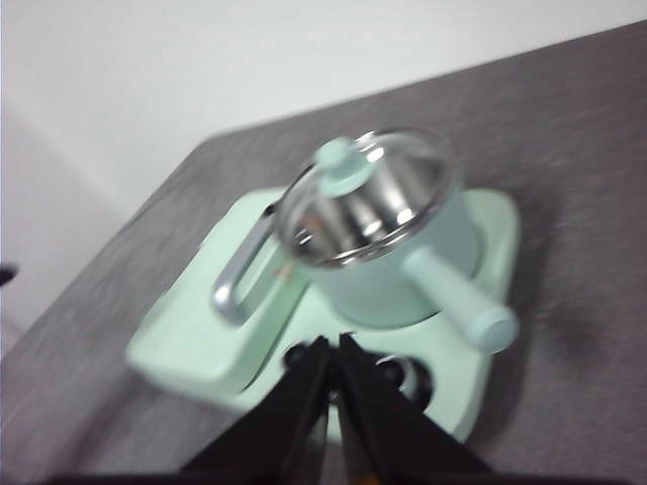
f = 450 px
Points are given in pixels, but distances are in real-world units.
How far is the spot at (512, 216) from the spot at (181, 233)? 58.1 centimetres
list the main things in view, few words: lidded pot, mint green toy stove, dark gripper
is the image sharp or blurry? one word blurry
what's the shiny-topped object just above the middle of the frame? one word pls pot
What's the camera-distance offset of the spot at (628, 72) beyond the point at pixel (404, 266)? 21.6 centimetres
